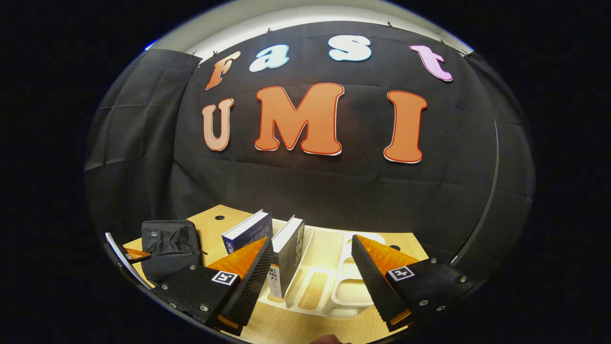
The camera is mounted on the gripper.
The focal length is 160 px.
Of the two, the point at [296, 80] and the point at [334, 286], which is closest to the camera?
=> the point at [334, 286]
Does the point at [381, 188] appear closer to the camera than the point at [236, 270] in this picture?
=> no
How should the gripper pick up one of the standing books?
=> Grip it gently by its covers
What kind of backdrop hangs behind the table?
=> A black cloth backdrop
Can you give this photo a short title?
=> Gripper Reaching Toward Upright Books
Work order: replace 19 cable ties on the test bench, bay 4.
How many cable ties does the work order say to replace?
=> The work order says to replace 19 cable ties.
Is distance camera to the point at [342, 255] smaller than 10 cm?
=> no
